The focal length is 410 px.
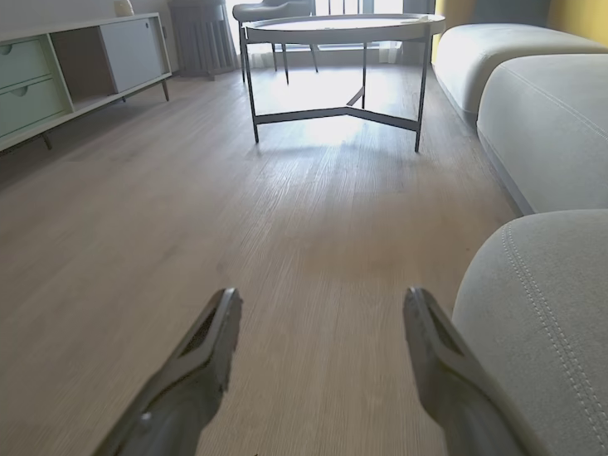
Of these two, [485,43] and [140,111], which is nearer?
[485,43]

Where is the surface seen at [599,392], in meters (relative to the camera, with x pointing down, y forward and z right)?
(0.114, 0.270, 0.204)

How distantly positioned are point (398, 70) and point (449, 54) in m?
0.780

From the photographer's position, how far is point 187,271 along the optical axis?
95.3 cm

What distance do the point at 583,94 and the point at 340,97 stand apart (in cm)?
146.9

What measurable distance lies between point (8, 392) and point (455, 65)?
1.842 m

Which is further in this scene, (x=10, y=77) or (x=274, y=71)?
(x=274, y=71)

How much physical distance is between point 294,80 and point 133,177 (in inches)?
58.76

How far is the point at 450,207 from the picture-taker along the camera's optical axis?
43.34 inches

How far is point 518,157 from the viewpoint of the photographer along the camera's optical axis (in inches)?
38.71

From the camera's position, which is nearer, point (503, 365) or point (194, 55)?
point (503, 365)

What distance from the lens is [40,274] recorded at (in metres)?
0.995

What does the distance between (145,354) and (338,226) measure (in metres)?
0.547

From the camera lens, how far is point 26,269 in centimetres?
101.3

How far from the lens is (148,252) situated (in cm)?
103.4

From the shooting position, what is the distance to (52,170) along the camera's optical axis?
5.228 feet

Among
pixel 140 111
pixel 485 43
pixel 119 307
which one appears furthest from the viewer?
pixel 140 111

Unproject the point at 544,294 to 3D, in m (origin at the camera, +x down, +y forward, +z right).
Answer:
(0.060, 0.354, 0.215)

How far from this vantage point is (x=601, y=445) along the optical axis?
24.7cm

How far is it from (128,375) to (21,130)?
3.888 ft

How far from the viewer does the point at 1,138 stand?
138.9 centimetres

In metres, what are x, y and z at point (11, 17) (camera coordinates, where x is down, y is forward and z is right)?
(-0.923, 1.794, -1.284)

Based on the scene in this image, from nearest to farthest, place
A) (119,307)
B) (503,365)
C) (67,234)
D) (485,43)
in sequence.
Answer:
(503,365), (119,307), (67,234), (485,43)
